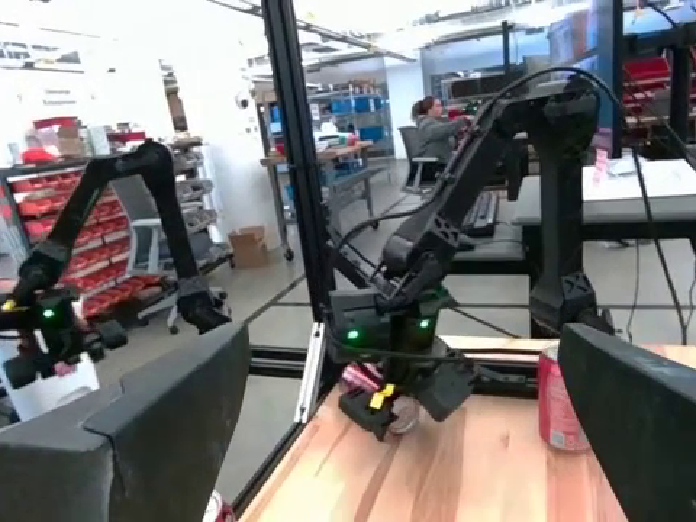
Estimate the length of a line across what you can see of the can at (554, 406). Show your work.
Physical size ≈ 11.2 cm
Endpoints: (539, 359), (568, 450)
Apparent size = √((568 - 539)² + (450 - 359)²) = 96 px
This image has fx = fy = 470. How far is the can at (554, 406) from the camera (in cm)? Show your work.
Distance from the camera = focal length · physical size / apparent size = 470 · 11.2 / 96 = 54.8 cm
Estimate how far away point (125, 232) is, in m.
3.239
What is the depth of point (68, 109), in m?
4.144
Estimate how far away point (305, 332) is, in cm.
282.6
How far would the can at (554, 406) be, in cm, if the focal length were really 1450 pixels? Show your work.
Distance from the camera = focal length · physical size / apparent size = 1450 · 11.2 / 96 = 169.2 cm
